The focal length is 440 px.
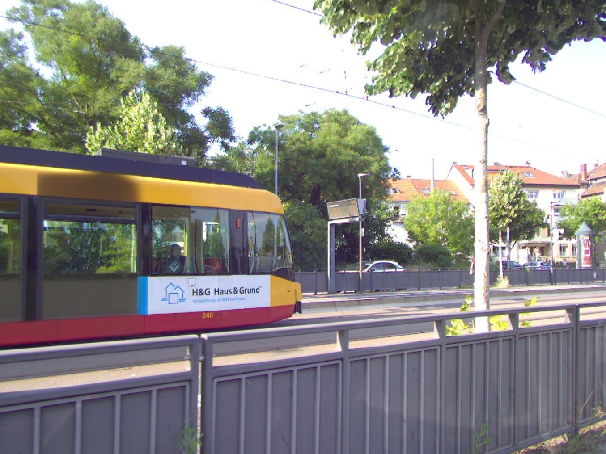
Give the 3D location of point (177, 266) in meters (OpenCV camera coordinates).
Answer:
(-2.33, 0.70, 7.95)

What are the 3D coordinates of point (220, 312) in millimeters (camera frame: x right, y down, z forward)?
(-1597, 1577, 8320)

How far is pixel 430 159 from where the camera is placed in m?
45.9

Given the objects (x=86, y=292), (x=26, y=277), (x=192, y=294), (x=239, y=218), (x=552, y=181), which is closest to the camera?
(x=26, y=277)

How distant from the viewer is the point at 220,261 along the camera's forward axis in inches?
426

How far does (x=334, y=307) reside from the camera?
13.5 m

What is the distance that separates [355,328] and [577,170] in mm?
86605

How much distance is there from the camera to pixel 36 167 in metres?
6.67

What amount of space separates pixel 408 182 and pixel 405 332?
65973mm

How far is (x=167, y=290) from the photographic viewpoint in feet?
25.4

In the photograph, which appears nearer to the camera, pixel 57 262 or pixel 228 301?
pixel 57 262

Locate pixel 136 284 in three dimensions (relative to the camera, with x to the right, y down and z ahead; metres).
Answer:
(-2.92, 0.96, 7.42)

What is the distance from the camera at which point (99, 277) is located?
23.1 ft

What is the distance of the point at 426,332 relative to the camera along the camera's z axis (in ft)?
31.0

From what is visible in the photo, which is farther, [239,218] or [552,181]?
[552,181]

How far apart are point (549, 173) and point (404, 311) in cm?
7438

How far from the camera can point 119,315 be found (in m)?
7.23

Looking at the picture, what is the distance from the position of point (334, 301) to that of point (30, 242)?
9.12 metres

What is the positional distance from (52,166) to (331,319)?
7193mm

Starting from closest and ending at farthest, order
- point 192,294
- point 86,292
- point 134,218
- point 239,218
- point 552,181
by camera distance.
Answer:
point 86,292 → point 134,218 → point 192,294 → point 239,218 → point 552,181

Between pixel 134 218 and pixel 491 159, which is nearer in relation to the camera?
pixel 134 218

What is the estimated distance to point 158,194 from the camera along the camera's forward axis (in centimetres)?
780

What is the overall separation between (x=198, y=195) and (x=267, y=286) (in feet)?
7.65
